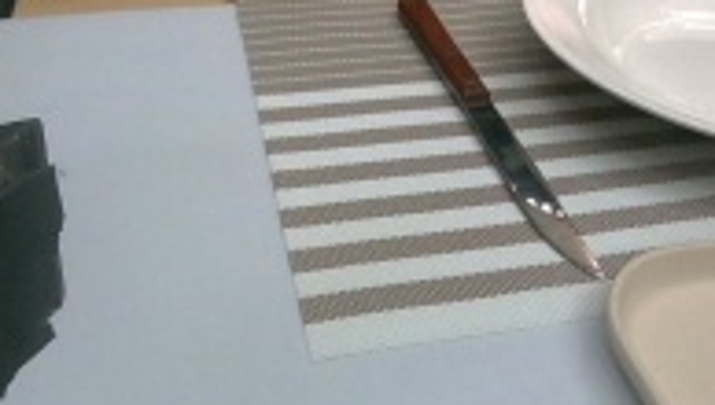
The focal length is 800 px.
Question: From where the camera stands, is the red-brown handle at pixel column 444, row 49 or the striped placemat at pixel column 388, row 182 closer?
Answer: The striped placemat.

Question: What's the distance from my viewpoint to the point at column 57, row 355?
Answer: About 9.6 inches.

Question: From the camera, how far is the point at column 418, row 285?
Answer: About 10.5 inches.

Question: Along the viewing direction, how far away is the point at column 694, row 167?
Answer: About 12.6 inches.

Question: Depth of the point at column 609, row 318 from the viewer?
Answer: About 9.4 inches.

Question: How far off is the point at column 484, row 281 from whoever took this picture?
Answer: About 10.6 inches.

